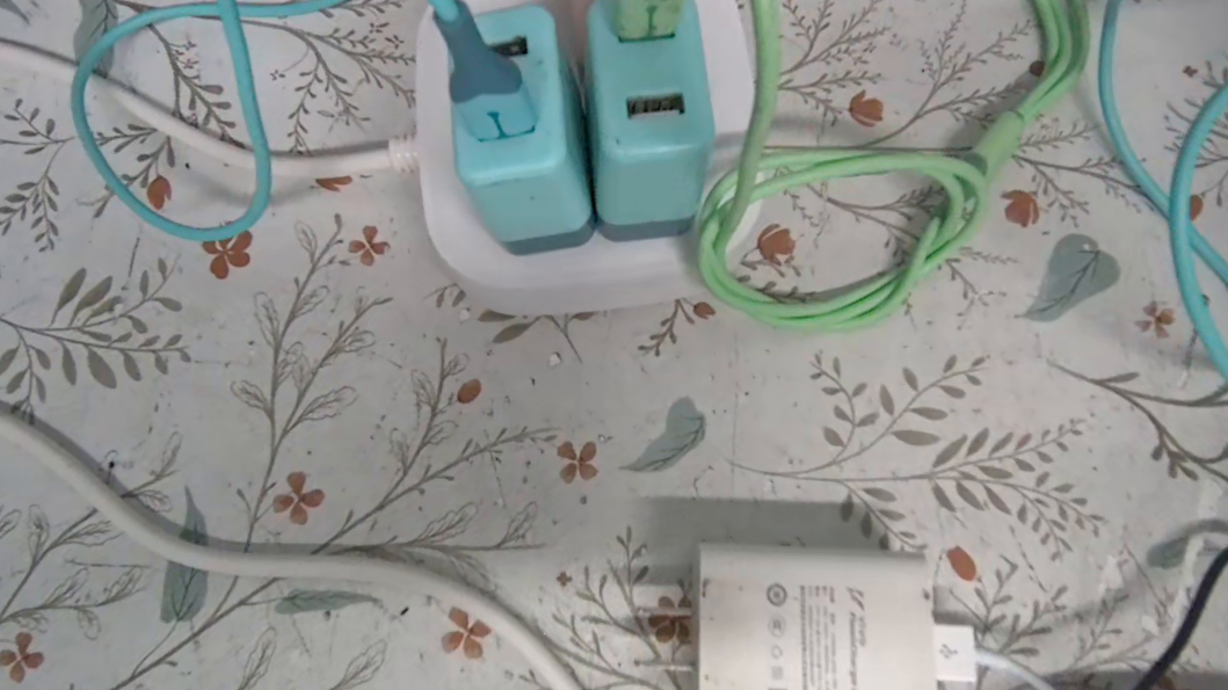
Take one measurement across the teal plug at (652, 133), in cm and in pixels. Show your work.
Real size ≈ 4.5 cm
Edge pixels: (649, 37), (656, 235)
Size in the image = sqrt((656 - 649)^2 + (235 - 37)^2) = 198 px
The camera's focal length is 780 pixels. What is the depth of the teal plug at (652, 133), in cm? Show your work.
Distance from the camera = focal length * real size / size in the image = 780 * 4.5 / 198 = 17.7 cm
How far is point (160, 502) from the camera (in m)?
0.233
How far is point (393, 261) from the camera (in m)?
0.248
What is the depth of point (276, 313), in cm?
24.5
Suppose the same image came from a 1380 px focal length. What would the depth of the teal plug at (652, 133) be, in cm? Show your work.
Distance from the camera = focal length * real size / size in the image = 1380 * 4.5 / 198 = 31.4 cm
